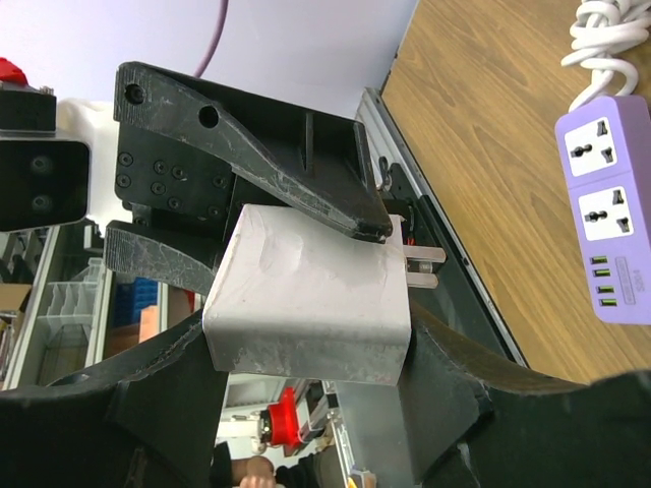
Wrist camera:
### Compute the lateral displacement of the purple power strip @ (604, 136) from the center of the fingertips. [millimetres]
right: 197 mm

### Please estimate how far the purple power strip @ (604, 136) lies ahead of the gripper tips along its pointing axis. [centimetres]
about 15.2 cm

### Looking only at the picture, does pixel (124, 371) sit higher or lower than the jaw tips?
lower

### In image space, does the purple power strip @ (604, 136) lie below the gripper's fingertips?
no

